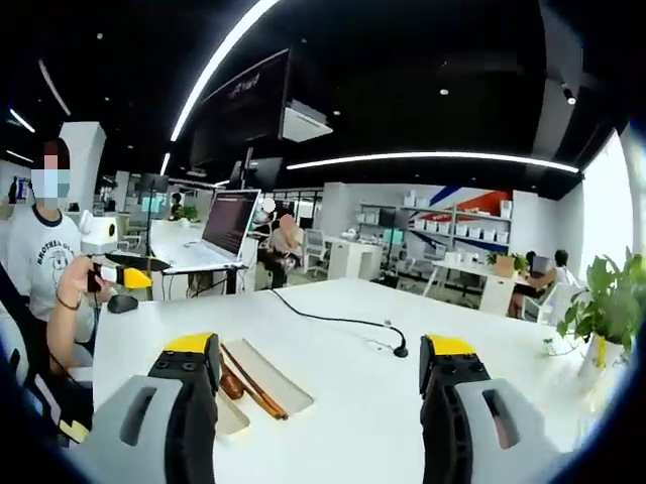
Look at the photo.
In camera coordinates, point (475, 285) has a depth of 2981 mm.
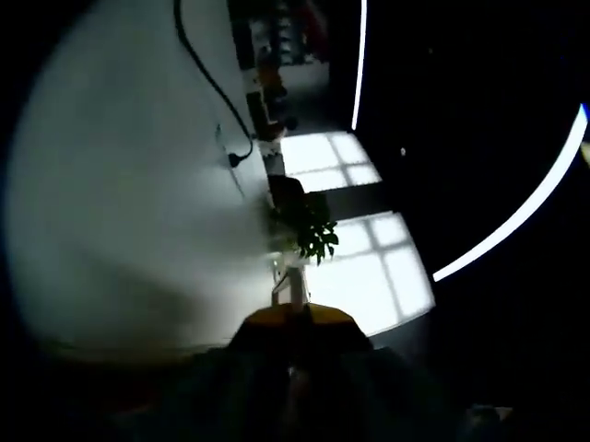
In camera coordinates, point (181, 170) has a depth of 166 mm.
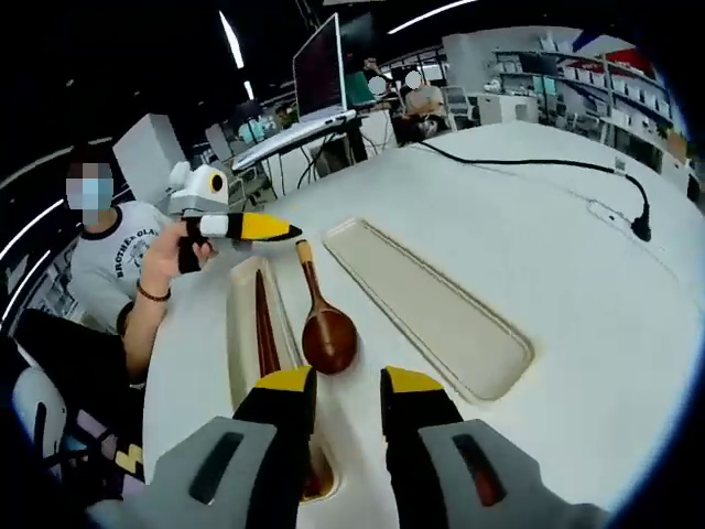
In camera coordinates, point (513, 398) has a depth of 89 mm.
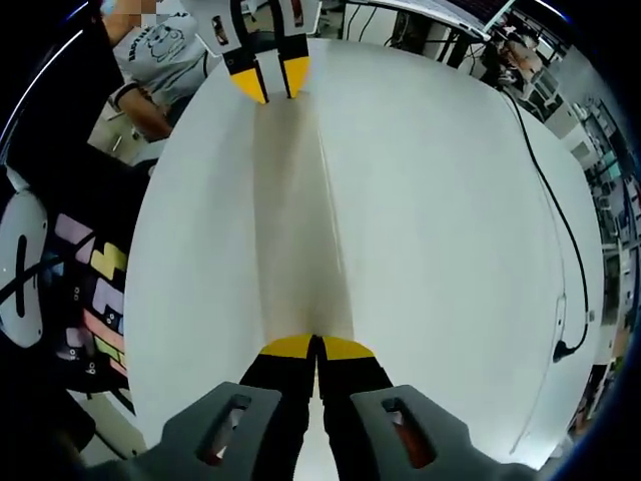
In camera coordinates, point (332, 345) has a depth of 95 mm.
